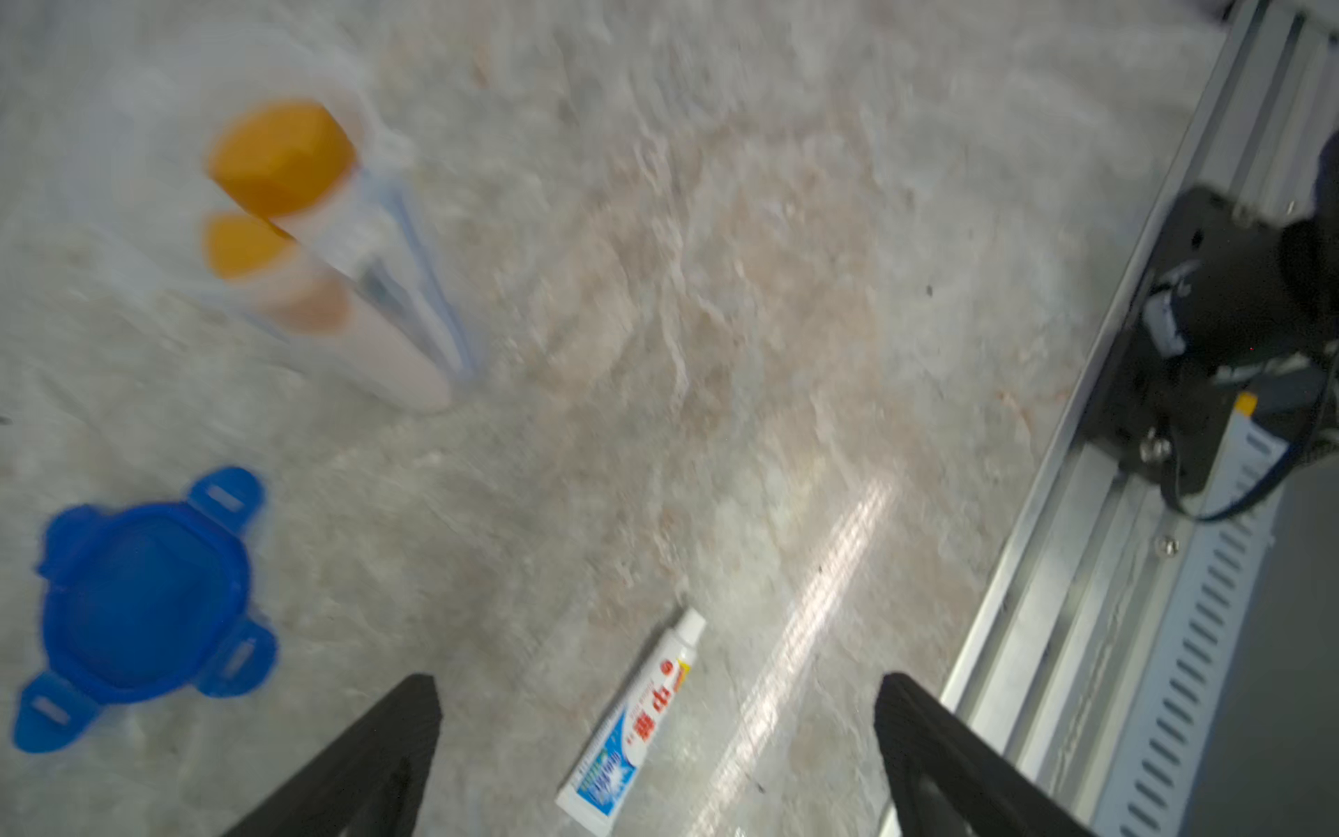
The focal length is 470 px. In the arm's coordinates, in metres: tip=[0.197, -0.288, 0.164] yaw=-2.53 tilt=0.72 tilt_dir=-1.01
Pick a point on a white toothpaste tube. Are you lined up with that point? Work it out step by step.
White toothpaste tube: pixel (637, 718)
Spot straight below the gripper: (646, 609)
Gap right in the image ≈ -0.004 m
Gap up in the image ≈ -0.044 m
Image right, in the arm's axes = (cos(yaw), sin(yaw)) = (cos(-2.53), sin(-2.53)) = (-0.819, -0.574)
Image up, in the arm's axes = (-sin(yaw), cos(yaw)) = (0.574, -0.819)
Move = gap right × image right + gap up × image up = -0.004 × (-0.819, -0.574) + (-0.044) × (0.574, -0.819) = (-0.022, 0.038) m
Target = tip + move = (0.197, -0.288) + (-0.022, 0.038) = (0.175, -0.250) m
Length of the move = √((-0.022)² + 0.038²) = 0.044 m
Lined up (within 0.02 m)? 0.044 ≥ 0.02, so no
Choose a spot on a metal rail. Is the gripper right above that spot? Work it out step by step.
Metal rail: pixel (1087, 579)
Spot straight below the gripper: (646, 609)
Gap right in the image ≈ 0.245 m
Gap up in the image ≈ 0.013 m
Image right, in the arm's axes = (cos(yaw), sin(yaw)) = (cos(-2.53), sin(-2.53)) = (-0.819, -0.574)
Image up, in the arm's axes = (-sin(yaw), cos(yaw)) = (0.574, -0.819)
Move = gap right × image right + gap up × image up = 0.245 × (-0.819, -0.574) + 0.013 × (0.574, -0.819) = (-0.193, -0.151) m
Target = tip + move = (0.197, -0.288) + (-0.193, -0.151) = (0.004, -0.439) m
Length of the move = √((-0.193)² + (-0.151)²) = 0.245 m
Lined up (within 0.02 m)? 0.245 ≥ 0.02, so no
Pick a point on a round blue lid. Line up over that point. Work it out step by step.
Round blue lid: pixel (146, 602)
Spot straight below the gripper: (646, 609)
Gap right in the image ≈ -0.239 m
Gap up in the image ≈ 0.005 m
Image right, in the arm's axes = (cos(yaw), sin(yaw)) = (cos(-2.53), sin(-2.53)) = (-0.819, -0.574)
Image up, in the arm's axes = (-sin(yaw), cos(yaw)) = (0.574, -0.819)
Move = gap right × image right + gap up × image up = -0.239 × (-0.819, -0.574) + 0.005 × (0.574, -0.819) = (0.199, 0.133) m
Target = tip + move = (0.197, -0.288) + (0.199, 0.133) = (0.396, -0.155) m
Length of the move = √(0.199² + 0.133²) = 0.239 m
Lined up already (within 0.02 m)? 0.239 ≥ 0.02, so no
